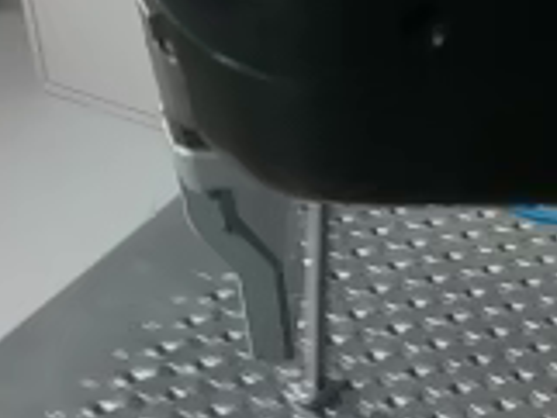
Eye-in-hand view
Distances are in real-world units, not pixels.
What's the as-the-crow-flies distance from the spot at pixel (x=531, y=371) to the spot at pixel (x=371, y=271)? 0.095 m
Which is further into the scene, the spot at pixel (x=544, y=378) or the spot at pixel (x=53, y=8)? the spot at pixel (x=53, y=8)
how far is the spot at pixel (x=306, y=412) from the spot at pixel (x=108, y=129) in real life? 1.575 m
